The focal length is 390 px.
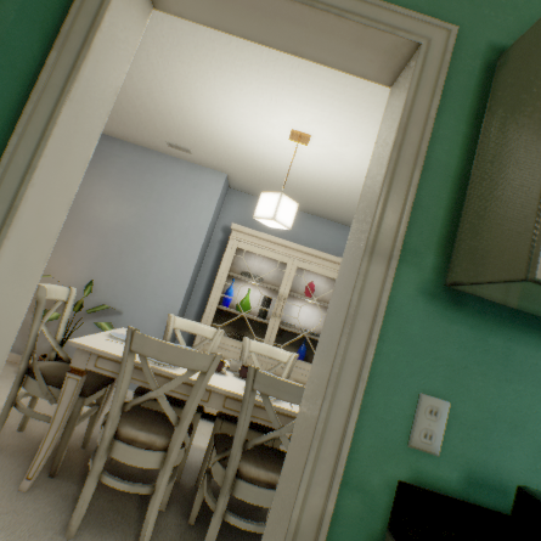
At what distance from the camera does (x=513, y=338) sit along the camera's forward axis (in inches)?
41.0

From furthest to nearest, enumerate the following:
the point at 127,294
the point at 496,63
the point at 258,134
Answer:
the point at 127,294 > the point at 258,134 > the point at 496,63

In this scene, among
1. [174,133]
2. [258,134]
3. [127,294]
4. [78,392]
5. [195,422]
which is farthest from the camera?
[127,294]

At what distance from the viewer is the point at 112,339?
2482mm

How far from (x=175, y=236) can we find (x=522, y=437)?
3.59m

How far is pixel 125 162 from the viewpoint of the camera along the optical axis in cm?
413

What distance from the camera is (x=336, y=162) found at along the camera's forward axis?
302 centimetres

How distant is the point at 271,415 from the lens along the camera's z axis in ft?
6.29

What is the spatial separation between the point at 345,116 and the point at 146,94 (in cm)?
156

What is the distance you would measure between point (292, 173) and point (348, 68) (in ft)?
7.57

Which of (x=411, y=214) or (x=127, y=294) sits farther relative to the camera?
(x=127, y=294)

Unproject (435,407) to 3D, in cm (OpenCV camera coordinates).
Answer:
(41, 34, 100)

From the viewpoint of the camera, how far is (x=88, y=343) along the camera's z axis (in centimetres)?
218

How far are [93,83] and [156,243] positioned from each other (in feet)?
10.2

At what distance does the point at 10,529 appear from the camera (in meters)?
1.81

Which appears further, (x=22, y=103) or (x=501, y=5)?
(x=501, y=5)

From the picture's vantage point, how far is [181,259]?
13.5ft

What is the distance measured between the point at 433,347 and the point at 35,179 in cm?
111

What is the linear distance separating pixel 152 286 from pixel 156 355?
7.64 ft

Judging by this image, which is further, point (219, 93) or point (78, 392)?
point (219, 93)

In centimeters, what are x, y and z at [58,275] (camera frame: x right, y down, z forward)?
(-217, 3, 401)

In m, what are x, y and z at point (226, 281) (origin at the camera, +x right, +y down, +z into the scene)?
(-0.51, 0.11, 4.53)

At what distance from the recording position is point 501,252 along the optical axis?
0.83 m
